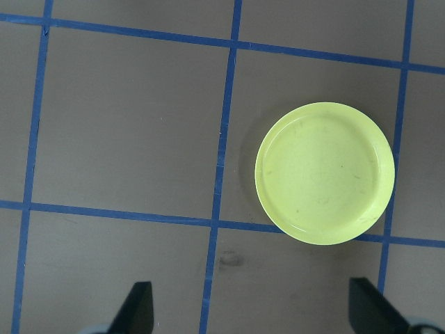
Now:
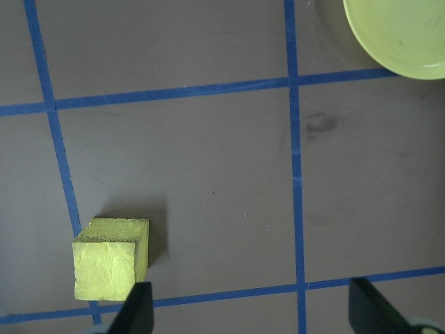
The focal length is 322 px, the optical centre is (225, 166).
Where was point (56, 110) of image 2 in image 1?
[29, 211]
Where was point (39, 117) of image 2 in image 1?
[16, 212]
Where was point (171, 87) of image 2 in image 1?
[121, 210]
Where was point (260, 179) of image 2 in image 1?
[176, 295]
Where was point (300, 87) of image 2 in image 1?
[219, 228]
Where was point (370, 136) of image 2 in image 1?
[269, 276]
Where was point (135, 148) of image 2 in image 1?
[82, 250]
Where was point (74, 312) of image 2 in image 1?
out of view
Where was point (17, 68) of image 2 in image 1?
[11, 174]
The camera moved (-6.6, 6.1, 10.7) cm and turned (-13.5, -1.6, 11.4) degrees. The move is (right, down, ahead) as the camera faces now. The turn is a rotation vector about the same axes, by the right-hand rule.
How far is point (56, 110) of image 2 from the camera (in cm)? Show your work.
Same point in image 1: (29, 211)
Lens distortion: small
Corrected for the turn = (29, 211) rotated by (13.5, 1.6, -11.4) degrees = (49, 171)
Disparity in y = 171 − 110 = 61 px
Pixels from centre = 171 − 166 = 5 px
Depth = (focal length × move down − pixels from centre × move ahead) / disparity = (322 × 6.1 − 5 × 10.7) / 61 = (1964.2 − 53.5) / 61 = 1910.7 / 61 = 31.3 cm
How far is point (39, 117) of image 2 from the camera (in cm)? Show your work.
Same point in image 1: (16, 212)
Lens distortion: small
Corrected for the turn = (16, 212) rotated by (13.5, 1.6, -11.4) degrees = (38, 174)
Disparity in y = 174 − 117 = 57 px
Pixels from centre = 174 − 166 = 8 px
Depth = (focal length × move down − pixels from centre × move ahead) / disparity = (322 × 6.1 − 8 × 10.7) / 57 = (1964.2 − 85.6) / 57 = 1878.6 / 57 = 33.0 cm
